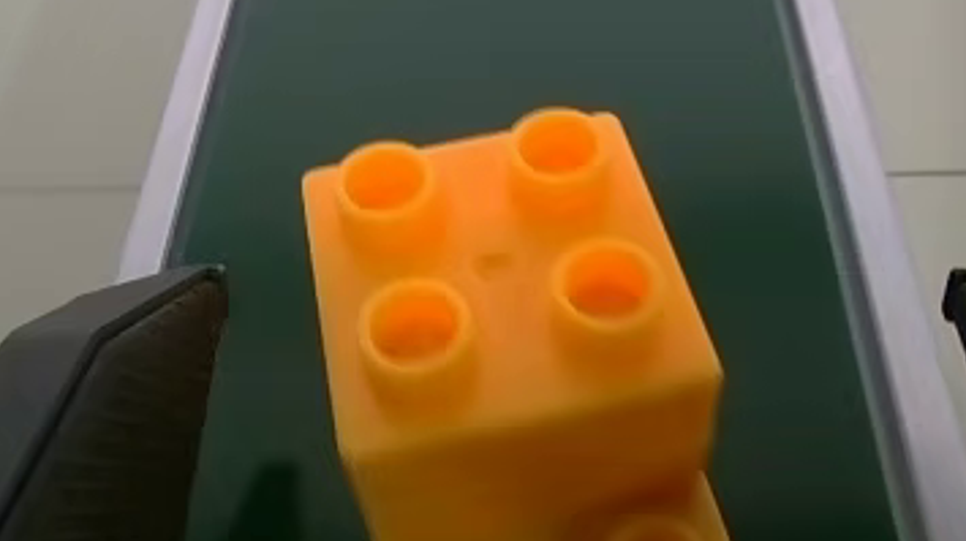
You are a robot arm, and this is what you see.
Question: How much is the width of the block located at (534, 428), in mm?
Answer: roughly 28mm

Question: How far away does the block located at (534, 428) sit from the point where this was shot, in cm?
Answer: roughly 7.7cm

